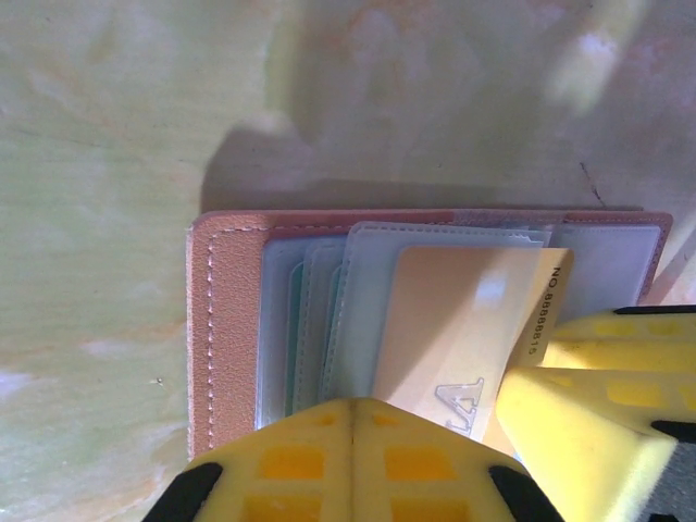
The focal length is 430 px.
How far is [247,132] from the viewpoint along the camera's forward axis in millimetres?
75

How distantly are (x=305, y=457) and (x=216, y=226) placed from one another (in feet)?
0.135

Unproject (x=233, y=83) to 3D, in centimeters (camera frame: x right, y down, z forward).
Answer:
(-1.9, -3.0, 7.1)

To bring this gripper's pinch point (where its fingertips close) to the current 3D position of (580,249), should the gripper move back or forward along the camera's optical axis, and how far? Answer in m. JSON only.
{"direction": "forward", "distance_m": 0.035}

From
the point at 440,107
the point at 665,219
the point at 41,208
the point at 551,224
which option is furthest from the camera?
the point at 665,219

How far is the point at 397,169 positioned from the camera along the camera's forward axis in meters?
0.092

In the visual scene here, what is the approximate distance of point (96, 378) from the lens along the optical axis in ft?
0.248

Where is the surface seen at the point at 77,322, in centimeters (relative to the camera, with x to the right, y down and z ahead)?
(-4.5, 1.0, 7.1)

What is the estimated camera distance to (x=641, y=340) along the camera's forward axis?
113 millimetres

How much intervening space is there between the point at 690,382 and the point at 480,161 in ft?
0.220

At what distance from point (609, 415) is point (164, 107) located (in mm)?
100

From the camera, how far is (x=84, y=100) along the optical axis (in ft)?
0.203

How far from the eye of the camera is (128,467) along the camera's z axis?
0.084 metres

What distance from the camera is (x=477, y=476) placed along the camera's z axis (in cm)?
6.1

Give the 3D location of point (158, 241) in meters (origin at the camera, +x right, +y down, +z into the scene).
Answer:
(-0.033, -0.003, 0.073)

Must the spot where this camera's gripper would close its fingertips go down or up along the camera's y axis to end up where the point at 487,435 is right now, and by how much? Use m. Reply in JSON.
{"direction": "down", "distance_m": 0.021}

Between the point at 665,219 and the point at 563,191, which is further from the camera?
the point at 665,219

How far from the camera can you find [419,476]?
6.3 centimetres

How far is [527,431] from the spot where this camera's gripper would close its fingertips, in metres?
0.046

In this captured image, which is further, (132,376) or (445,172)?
(445,172)

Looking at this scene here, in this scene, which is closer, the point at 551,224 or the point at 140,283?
the point at 140,283

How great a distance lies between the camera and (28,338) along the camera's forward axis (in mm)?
68

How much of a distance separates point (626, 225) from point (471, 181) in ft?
0.225

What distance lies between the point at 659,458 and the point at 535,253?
50 millimetres

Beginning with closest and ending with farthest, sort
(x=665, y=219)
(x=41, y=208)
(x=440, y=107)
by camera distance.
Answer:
(x=41, y=208) → (x=440, y=107) → (x=665, y=219)

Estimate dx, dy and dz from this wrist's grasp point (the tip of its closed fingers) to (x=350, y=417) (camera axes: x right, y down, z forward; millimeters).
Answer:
(-1, 0, -15)

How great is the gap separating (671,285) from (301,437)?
0.583 ft
